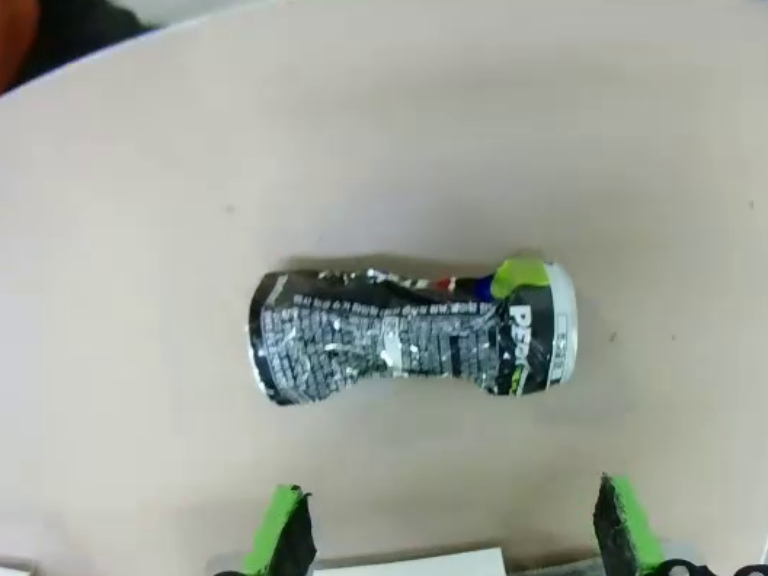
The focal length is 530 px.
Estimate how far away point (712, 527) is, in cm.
29.8
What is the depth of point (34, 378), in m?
0.25
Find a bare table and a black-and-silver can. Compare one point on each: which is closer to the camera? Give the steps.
Bare table: at (150, 213), depth ≈ 22.9 cm
Black-and-silver can: at (412, 336), depth ≈ 20.6 cm
Compare the depths: 20.6 < 22.9
Closer to the camera: black-and-silver can
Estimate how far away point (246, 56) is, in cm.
20.9
